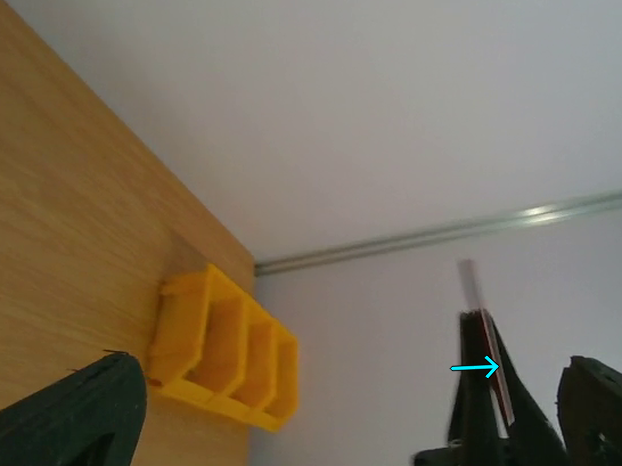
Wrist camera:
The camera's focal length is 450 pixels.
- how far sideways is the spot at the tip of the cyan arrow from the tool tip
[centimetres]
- 5.8 centimetres right, approximately.
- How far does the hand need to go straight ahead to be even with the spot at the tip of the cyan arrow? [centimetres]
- About 6.5 centimetres along the axis.
